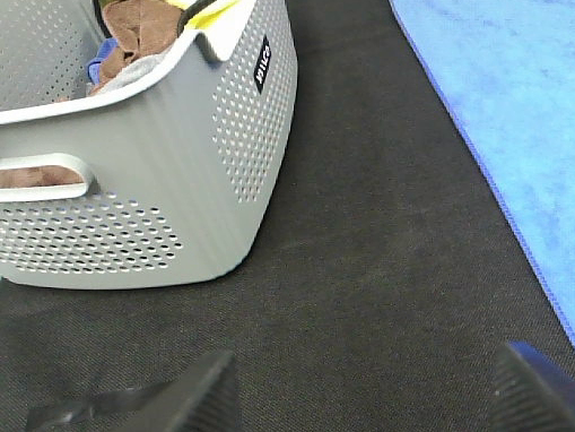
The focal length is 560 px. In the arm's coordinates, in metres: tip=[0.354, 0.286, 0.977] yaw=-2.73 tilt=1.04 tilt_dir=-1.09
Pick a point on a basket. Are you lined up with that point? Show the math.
Basket: pixel (158, 186)
Where the gripper would land, going straight down: below the picture
Gap right in the picture ≈ -0.139 m
Gap up in the picture ≈ 0.196 m
Picture right, in the arm's axes = (cos(yaw), sin(yaw)) = (cos(-2.73), sin(-2.73)) = (-0.916, -0.400)
Picture up, in the arm's axes = (-sin(yaw), cos(yaw)) = (0.400, -0.916)
Move = gap right × picture right + gap up × picture up = -0.139 × (-0.916, -0.400) + 0.196 × (0.400, -0.916) = (0.206, -0.124) m
Target = tip + move = (0.354, 0.286) + (0.206, -0.124) = (0.560, 0.162) m
Distance to move = √(0.206² + (-0.124)²) = 0.240 m
Lined up (within 0.02 m)? 0.240 ≥ 0.02, so no
